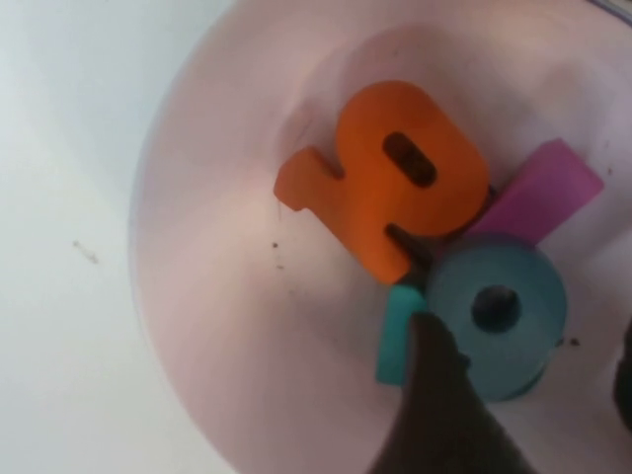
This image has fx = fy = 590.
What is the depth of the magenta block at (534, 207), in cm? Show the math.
Real size ≈ 1.3 cm
Edges: (510, 183), (555, 228)
Size in pixels = √((555 - 510)² + (228 - 183)²) = 64 px
Depth = focal length · real size / size in pixels = 590 · 1.3 / 64 = 12.0 cm
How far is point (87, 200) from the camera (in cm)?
16.5
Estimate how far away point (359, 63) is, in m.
0.135
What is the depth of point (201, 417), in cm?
12.5
